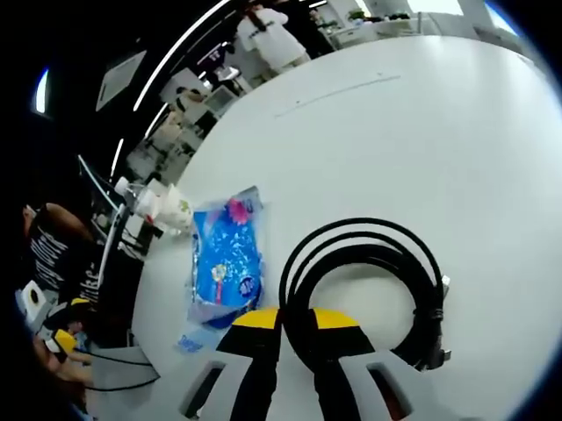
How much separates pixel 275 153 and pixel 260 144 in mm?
78

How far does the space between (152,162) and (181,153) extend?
106.0 cm

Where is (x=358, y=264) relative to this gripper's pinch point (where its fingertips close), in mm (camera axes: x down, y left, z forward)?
(-20, -42, 8)

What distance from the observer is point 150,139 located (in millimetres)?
3423

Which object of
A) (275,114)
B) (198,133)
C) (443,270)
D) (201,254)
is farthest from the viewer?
(198,133)

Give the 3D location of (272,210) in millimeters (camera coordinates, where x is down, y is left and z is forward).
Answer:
(-10, 21, 223)

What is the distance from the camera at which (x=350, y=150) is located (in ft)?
0.672

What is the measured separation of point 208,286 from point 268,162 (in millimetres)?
206

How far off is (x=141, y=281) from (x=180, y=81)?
4.825 meters

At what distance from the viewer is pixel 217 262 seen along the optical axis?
191mm

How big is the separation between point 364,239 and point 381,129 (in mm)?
151

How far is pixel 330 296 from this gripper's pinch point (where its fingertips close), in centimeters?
2.2

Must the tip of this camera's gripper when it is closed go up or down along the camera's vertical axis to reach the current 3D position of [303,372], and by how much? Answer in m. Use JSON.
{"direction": "down", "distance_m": 0.065}

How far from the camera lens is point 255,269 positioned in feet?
0.563

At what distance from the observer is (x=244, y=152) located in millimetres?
369

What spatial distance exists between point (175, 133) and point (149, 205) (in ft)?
14.119

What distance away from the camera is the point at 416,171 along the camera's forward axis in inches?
5.65

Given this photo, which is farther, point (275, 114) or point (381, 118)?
point (275, 114)

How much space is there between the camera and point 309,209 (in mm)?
193

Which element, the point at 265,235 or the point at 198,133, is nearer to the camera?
the point at 265,235

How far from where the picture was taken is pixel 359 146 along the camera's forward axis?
0.201 metres

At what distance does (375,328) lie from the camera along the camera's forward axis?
103mm

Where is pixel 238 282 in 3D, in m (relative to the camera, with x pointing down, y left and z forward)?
(0.062, 0.051, 0.169)

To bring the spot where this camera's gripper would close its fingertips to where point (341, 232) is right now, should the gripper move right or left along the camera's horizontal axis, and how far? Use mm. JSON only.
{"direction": "right", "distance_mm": 33}

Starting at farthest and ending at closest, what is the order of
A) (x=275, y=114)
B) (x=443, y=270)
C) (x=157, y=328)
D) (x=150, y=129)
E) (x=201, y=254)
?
(x=150, y=129) > (x=275, y=114) > (x=157, y=328) > (x=201, y=254) > (x=443, y=270)

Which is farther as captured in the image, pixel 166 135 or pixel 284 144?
pixel 166 135

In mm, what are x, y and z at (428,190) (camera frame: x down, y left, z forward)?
(-25, -121, 129)
